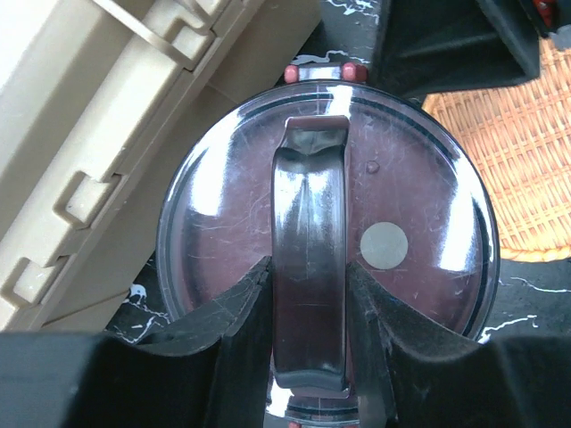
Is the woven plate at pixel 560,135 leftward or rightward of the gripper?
right
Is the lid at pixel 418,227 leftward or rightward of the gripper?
right
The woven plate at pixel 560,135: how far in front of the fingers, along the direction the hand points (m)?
0.159 metres
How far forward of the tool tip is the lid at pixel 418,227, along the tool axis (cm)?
1.8 centimetres
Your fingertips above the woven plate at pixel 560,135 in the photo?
no
